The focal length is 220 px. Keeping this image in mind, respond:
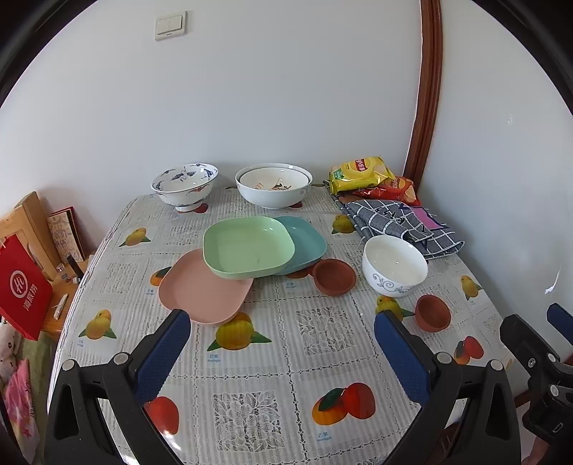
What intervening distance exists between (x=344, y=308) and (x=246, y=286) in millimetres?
157

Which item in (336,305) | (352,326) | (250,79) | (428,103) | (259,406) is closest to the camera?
(259,406)

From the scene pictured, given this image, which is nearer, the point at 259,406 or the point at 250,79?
the point at 259,406

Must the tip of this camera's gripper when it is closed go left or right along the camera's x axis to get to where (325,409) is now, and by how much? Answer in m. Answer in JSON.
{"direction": "right", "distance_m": 0.052}

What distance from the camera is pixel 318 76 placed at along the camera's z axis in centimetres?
47.9

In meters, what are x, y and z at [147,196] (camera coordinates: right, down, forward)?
(-0.427, -0.166, 0.584)

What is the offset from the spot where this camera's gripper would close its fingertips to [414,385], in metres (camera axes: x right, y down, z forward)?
(0.051, 0.018, -0.069)

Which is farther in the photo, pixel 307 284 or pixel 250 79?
pixel 250 79

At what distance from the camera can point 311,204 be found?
570mm

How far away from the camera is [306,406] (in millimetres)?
216

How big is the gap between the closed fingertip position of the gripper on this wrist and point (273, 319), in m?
0.195

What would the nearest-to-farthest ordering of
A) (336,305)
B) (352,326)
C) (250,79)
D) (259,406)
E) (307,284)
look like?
(259,406) → (352,326) → (336,305) → (307,284) → (250,79)

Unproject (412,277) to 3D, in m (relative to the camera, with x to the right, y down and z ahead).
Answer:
(0.229, 0.050, 0.342)

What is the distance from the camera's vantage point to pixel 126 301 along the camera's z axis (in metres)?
0.307

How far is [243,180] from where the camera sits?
1.823ft

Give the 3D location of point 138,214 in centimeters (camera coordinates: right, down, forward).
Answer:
(-39.6, -9.6, 50.8)

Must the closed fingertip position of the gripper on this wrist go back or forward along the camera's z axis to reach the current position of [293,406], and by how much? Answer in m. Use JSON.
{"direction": "forward", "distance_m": 0.085}

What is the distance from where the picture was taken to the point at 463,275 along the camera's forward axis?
1.268 feet

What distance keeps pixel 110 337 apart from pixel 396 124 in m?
0.940

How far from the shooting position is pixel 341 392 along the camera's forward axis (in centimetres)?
22.9

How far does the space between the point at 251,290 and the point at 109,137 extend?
639mm

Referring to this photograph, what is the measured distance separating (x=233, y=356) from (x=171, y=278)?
16.7 cm

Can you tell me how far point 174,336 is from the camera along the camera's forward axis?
0.087m

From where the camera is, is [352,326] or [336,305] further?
[336,305]

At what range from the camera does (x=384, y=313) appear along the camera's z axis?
100 millimetres

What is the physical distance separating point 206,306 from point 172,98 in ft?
1.818

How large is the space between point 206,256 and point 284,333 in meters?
0.161
